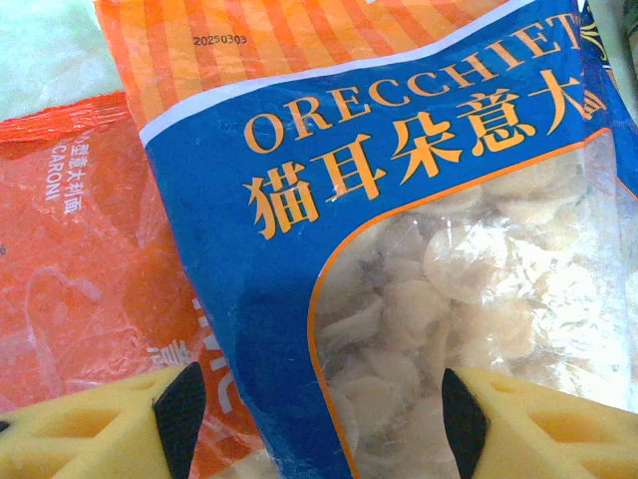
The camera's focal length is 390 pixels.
**Along the viewing direction, how far away is point (557, 98)?**
9.4 cm

**I want to know how far point (424, 300) is from point (335, 400).**
3.3 cm

**How far into the scene is point (324, 72), counting from the camera?**
10.6 cm

**Depth reading at point (424, 300)?**
9.6 cm

